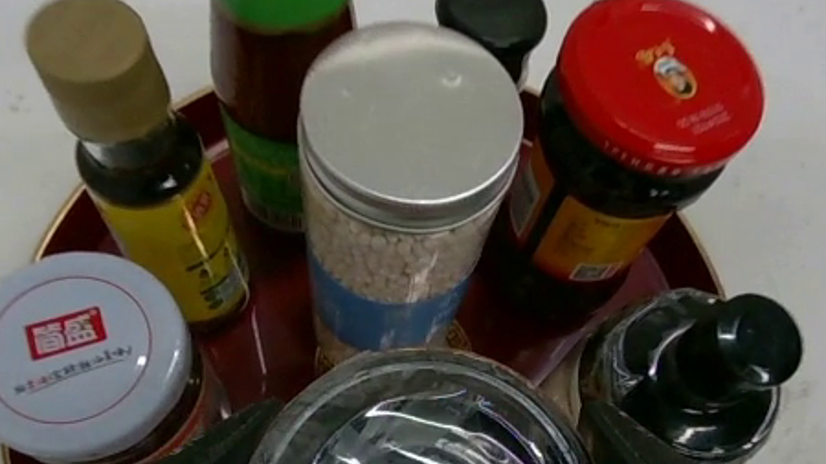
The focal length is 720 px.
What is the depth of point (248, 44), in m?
0.215
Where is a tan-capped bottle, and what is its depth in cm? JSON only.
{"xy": [140, 145], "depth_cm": 19.6}
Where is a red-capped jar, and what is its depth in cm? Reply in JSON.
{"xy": [645, 127], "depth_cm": 20.9}
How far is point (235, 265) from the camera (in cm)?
28.0
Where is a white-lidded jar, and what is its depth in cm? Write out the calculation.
Pixel: (74, 354)
Edges: (32, 264), (117, 463)
Apparent size = √((117 - 32)² + (463 - 264)²) = 216 px
Real size ≈ 6.4 cm
Depth = focal length × real size / apparent size = 720 × 6.4 / 216 = 21.3 cm
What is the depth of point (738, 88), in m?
0.221
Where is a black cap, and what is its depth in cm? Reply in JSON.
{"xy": [492, 13], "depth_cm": 25.4}
